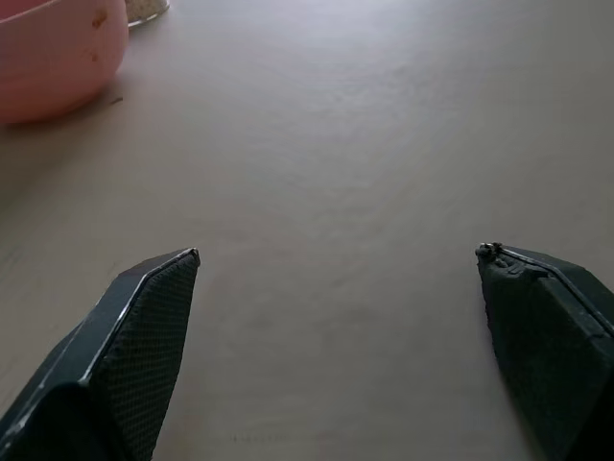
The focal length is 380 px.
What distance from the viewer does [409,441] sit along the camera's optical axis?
0.084m

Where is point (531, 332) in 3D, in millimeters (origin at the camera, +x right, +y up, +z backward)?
(45, -19, -76)

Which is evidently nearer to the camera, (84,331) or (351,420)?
(84,331)

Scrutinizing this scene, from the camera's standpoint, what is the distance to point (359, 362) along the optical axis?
96mm

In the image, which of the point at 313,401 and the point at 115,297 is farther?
the point at 313,401

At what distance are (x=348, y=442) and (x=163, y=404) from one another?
41 millimetres

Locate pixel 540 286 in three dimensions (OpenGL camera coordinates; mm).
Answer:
(44, -9, -72)

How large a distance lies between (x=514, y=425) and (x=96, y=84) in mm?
216

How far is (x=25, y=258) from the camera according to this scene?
0.435ft

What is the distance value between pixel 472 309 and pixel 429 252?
20mm

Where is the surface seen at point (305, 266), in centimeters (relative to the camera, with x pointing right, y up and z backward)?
(0.1, -0.9, -11.5)

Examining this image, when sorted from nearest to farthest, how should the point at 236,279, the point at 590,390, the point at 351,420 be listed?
1. the point at 590,390
2. the point at 351,420
3. the point at 236,279

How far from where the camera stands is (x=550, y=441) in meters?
0.071

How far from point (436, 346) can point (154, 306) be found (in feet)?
0.219

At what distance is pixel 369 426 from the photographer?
8.7cm

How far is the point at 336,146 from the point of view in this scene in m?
0.147

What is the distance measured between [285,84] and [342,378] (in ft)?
0.453

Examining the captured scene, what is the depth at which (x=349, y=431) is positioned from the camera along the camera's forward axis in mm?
86

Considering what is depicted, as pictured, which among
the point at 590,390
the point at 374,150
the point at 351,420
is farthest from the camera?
the point at 374,150

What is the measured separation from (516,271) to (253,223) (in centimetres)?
7.8

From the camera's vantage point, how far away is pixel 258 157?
0.493 feet

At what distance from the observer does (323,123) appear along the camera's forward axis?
0.518 ft

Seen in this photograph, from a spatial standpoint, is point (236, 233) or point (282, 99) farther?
point (282, 99)
